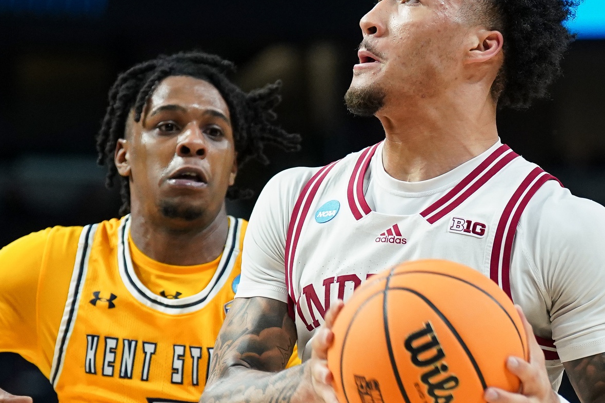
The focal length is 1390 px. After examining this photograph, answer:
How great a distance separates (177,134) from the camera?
4.96 metres

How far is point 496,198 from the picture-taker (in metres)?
3.48

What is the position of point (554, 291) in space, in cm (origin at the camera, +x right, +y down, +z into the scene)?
(61, 22, 334)

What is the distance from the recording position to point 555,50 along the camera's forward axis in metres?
3.91

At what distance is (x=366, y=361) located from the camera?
2880mm

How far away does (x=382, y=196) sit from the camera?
11.9ft

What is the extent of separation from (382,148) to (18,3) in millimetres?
15225

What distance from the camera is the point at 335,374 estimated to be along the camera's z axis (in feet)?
9.69

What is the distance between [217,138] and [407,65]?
151 cm

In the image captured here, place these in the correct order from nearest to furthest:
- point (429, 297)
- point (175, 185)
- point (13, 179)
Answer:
point (429, 297)
point (175, 185)
point (13, 179)

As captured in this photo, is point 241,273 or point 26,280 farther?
point 26,280

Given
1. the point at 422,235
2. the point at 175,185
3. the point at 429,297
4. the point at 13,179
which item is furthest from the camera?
the point at 13,179

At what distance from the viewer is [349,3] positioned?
19.1 meters

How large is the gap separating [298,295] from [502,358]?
913 mm

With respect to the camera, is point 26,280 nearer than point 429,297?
No

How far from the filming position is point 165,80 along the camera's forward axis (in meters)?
5.14

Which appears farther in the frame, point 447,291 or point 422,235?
point 422,235

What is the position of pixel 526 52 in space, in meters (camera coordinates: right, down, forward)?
(0.62, -0.41, 3.83)

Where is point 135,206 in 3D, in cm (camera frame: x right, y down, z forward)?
(-60, 2, 500)

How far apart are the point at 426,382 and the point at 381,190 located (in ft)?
2.94

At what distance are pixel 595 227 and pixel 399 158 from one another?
23.2 inches

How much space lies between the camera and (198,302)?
4659 millimetres

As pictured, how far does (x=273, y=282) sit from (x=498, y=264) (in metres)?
0.66
